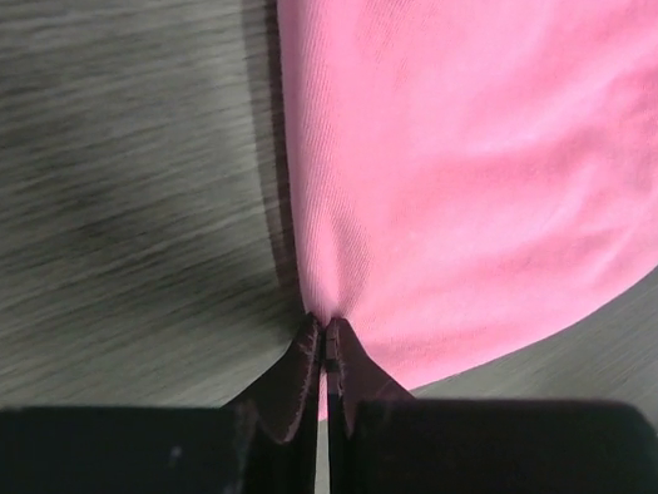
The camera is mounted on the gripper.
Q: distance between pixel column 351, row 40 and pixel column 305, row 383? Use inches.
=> 3.0 in.
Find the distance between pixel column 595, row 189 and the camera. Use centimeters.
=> 18.1 cm.
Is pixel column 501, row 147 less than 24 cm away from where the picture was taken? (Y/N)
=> Y.
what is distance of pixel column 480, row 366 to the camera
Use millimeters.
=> 214 mm.
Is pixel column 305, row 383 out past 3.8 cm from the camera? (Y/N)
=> Y.
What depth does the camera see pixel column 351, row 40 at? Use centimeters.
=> 11.4 cm.
